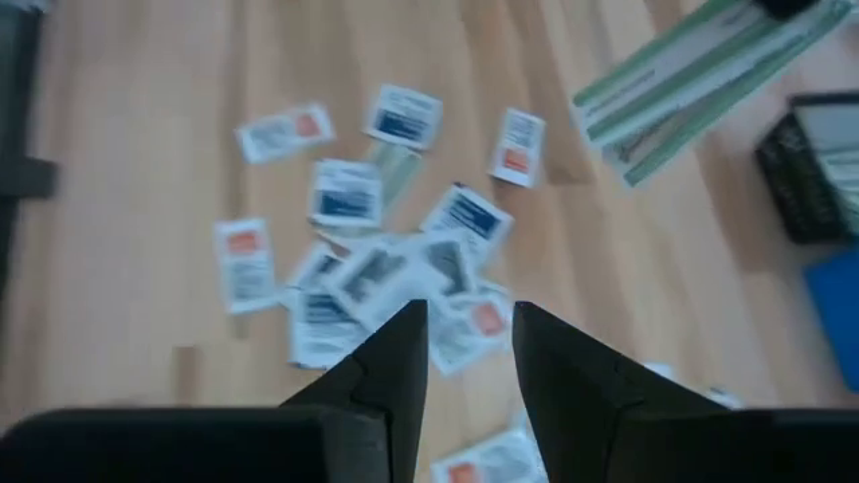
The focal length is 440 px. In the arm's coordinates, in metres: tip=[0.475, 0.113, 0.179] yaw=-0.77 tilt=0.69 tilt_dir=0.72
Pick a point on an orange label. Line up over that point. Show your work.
Orange label: pixel (514, 156)
Where the gripper would land: (428, 362)
Gap right in the image ~ 0.065 m
Gap up in the image ~ 0.153 m
Image right, in the arm's axes = (cos(yaw), sin(yaw)) = (cos(-0.77), sin(-0.77)) = (0.718, -0.696)
Image up, in the arm's axes = (-sin(yaw), cos(yaw)) = (0.696, 0.718)
Move = gap right * image right + gap up * image up = 0.065 * (0.718, -0.696) + 0.153 * (0.696, 0.718) = (0.153, 0.065) m
Goal = tip + move = (0.475, 0.113) + (0.153, 0.065) = (0.628, 0.178) m
Length of the move = sqrt(0.153**2 + 0.065**2) = 0.166 m
Lined up already (within 0.02 m)? 0.166 >= 0.02, so no
